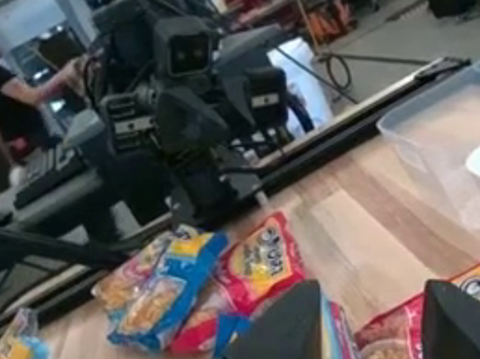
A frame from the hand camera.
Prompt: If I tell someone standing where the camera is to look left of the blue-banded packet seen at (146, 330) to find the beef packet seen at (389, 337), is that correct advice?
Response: no

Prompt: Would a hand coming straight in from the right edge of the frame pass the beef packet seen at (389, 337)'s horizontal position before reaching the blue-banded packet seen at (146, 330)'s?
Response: yes

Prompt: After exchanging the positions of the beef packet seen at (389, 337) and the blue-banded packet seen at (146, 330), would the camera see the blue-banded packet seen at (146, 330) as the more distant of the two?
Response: no

